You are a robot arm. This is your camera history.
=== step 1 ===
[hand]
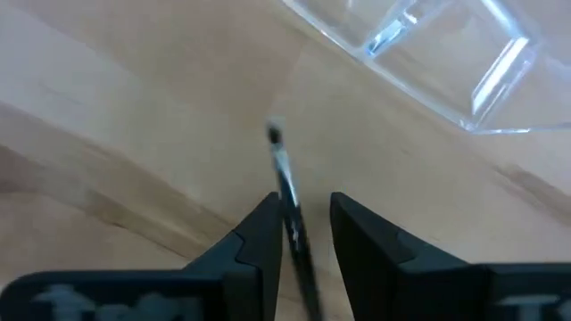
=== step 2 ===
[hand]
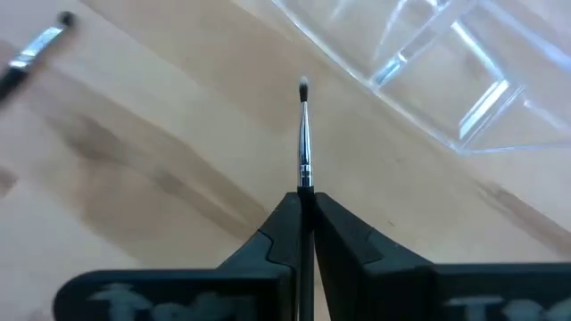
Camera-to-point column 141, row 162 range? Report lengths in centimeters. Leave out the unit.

14.1

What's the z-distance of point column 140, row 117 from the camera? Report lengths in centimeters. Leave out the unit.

14.2

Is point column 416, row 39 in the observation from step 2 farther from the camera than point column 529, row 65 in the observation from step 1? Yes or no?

Yes

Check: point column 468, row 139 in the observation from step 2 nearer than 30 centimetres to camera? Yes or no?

Yes

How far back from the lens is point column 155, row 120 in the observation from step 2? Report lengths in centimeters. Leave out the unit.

14.2

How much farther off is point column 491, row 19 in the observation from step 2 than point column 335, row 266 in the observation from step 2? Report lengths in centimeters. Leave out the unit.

7.1

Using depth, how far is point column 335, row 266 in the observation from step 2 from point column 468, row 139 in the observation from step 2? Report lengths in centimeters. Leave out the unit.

11.0

